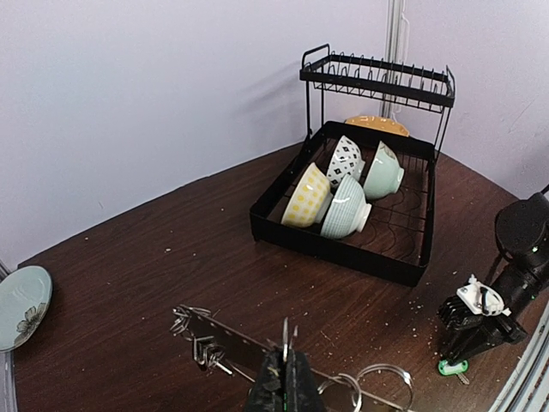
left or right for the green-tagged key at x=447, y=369 Right.
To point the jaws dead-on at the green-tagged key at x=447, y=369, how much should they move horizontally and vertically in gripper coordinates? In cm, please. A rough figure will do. Right by 21 cm; down by 22 cm.
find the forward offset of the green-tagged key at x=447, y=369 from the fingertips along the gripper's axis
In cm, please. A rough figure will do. About 13 cm.
